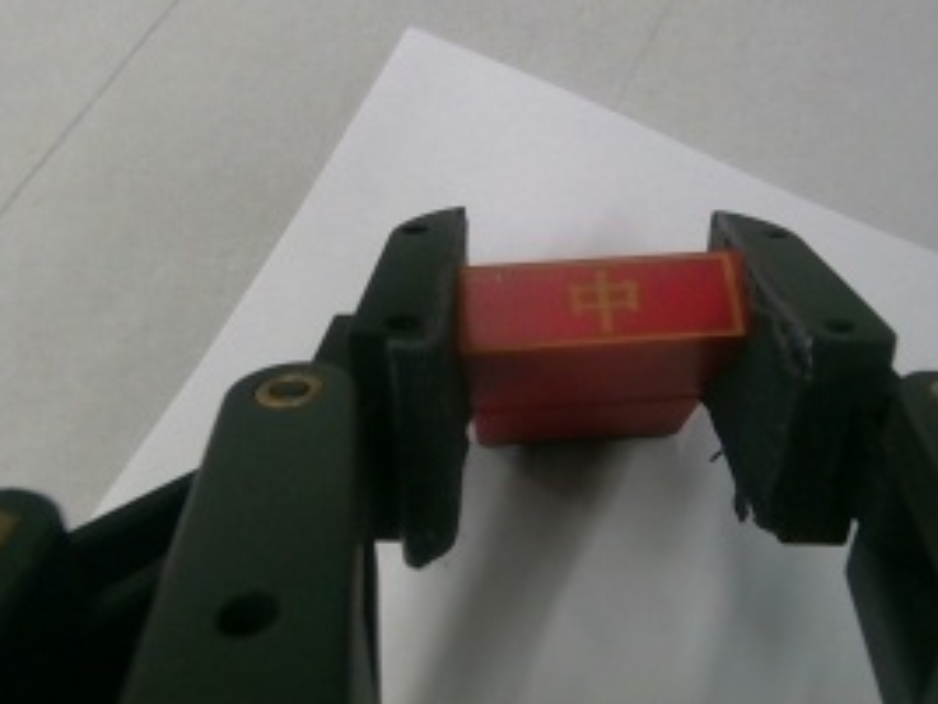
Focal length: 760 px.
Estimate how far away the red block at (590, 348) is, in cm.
7.9
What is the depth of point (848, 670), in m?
0.110
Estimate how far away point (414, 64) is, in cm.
14.8
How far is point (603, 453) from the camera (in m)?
0.121
